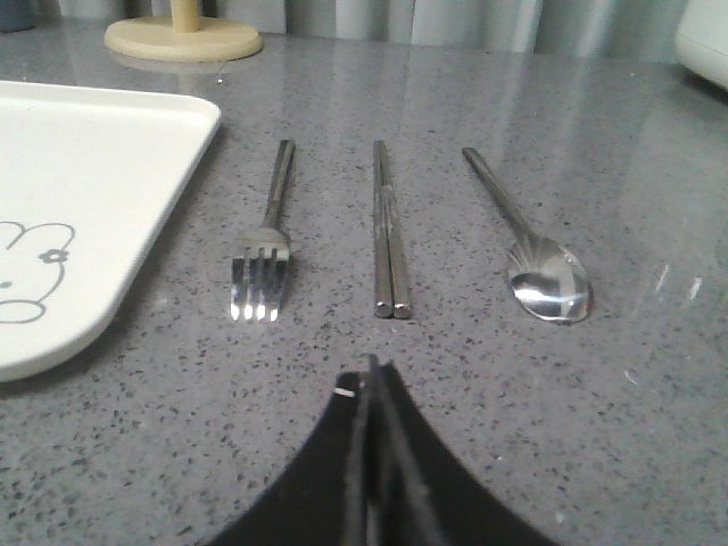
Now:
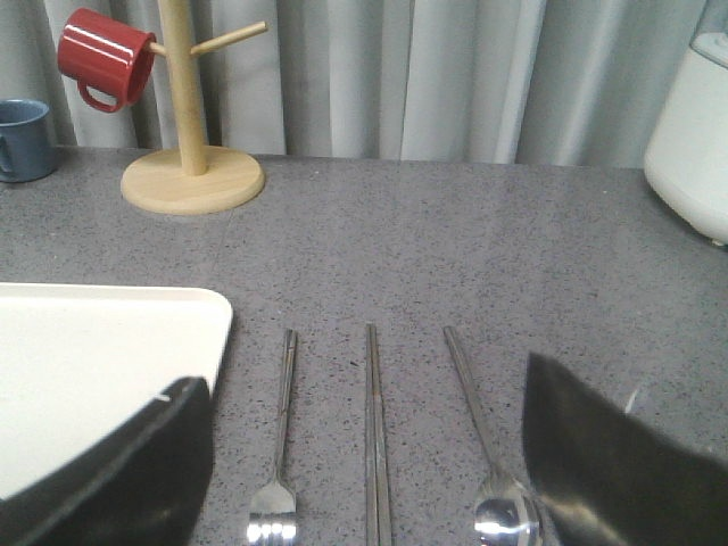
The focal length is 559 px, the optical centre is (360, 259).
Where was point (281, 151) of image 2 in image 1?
[281, 31]
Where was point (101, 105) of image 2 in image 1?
out of view
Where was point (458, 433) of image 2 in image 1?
[483, 221]
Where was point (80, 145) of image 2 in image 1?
[63, 14]
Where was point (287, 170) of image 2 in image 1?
[287, 41]
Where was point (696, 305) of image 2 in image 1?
out of view
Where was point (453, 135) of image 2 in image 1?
[468, 17]
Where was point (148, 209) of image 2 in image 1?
[132, 55]
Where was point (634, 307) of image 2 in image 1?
[675, 146]
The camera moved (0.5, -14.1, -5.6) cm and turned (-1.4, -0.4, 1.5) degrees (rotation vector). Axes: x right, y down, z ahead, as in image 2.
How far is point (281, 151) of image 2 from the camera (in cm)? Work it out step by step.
Match in image 1: (281, 31)
Lens distortion: small
Corrected for the turn = (281, 31) rotated by (1.4, 0.4, -1.5) degrees = (278, 17)
Parallax in y = 17 - 151 = -134 px
Pixels from centre = 17 - 259 = -242 px
Depth = (focal length * move down - pixels from centre * move ahead) / parallax = (559 * (-14.1) - (-242) * (-5.6)) / (-134) = (-7881.9 - 1355.2) / (-134) = -9237.1 / (-134) = 68.9 cm
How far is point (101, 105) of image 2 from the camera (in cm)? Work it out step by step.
Match in image 1: out of view, so can't triangulate
Estimated depth: about 56.5 cm
